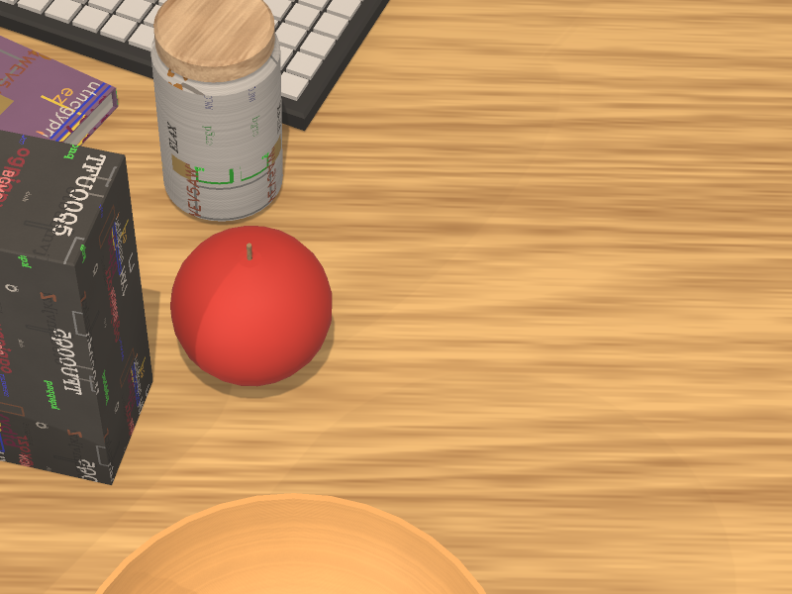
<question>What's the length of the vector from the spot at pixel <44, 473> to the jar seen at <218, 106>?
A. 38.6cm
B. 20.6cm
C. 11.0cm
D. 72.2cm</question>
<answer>B. 20.6cm</answer>
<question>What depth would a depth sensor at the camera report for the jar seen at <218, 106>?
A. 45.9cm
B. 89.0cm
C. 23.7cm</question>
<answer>B. 89.0cm</answer>
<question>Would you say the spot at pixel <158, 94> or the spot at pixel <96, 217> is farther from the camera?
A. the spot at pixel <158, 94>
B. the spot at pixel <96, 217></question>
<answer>A. the spot at pixel <158, 94></answer>
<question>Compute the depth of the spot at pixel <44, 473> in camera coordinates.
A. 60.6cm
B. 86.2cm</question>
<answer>B. 86.2cm</answer>
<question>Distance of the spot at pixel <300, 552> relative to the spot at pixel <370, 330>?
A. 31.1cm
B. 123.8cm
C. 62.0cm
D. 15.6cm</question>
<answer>D. 15.6cm</answer>
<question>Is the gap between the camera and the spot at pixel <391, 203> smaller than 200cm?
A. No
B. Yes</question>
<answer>B. Yes</answer>
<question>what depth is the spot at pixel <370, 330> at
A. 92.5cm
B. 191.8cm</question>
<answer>A. 92.5cm</answer>
